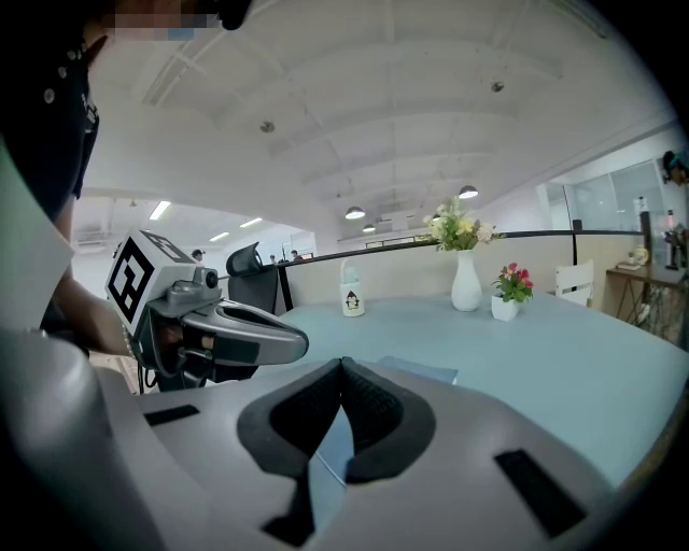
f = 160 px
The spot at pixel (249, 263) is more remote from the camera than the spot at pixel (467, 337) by 0.47 metres.
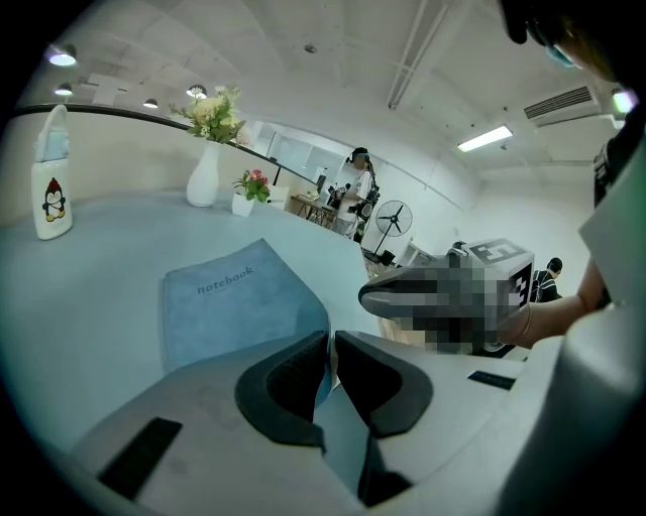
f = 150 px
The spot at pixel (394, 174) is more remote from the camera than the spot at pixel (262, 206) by 2.32 metres.
